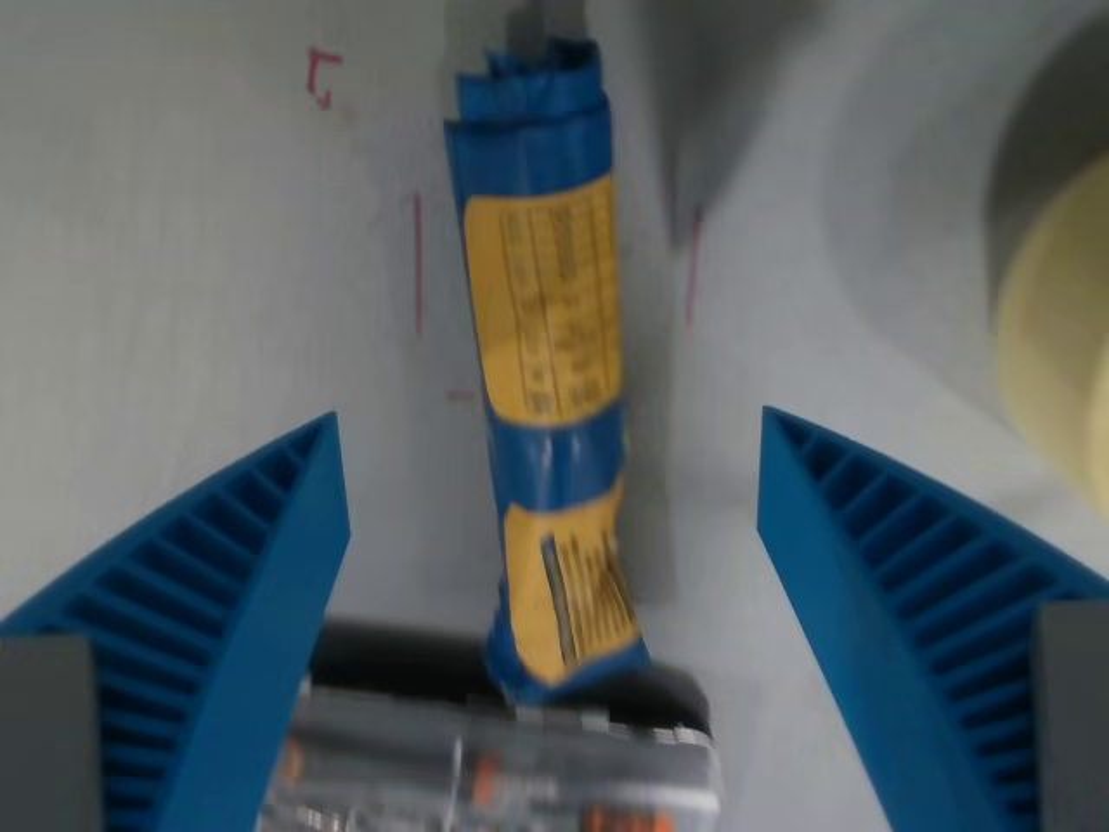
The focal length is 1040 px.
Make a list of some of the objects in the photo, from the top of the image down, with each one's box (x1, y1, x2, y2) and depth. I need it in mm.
cream cylindrical object: [998, 159, 1109, 513], 228 mm
clear plastic case: [258, 690, 721, 832], 282 mm

